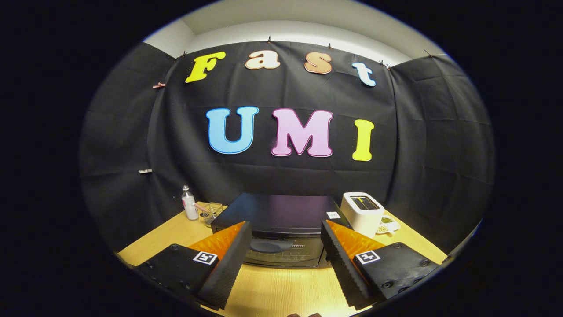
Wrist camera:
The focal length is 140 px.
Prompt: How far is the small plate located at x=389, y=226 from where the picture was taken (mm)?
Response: 430

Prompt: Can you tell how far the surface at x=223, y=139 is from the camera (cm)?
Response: 75.9

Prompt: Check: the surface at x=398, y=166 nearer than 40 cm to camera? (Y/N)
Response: N.

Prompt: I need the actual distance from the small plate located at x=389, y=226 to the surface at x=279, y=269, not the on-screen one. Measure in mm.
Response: 474

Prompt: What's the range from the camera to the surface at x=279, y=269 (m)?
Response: 0.290

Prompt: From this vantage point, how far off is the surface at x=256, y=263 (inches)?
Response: 11.5

